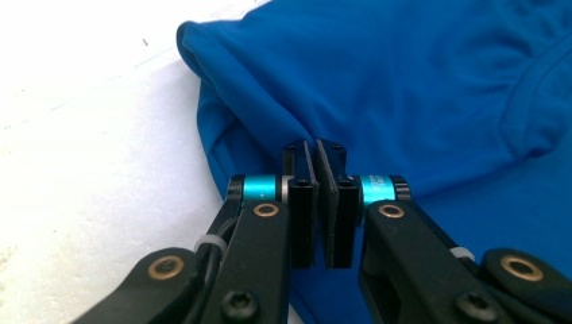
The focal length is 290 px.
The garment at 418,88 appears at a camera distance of 0.153 meters.
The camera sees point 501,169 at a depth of 0.136 meters.
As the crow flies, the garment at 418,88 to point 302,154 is 0.092 meters.
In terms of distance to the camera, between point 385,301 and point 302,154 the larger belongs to point 302,154.
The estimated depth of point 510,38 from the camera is 0.169 meters.
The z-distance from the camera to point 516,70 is 0.166 meters.
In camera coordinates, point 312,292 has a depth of 0.096 meters.
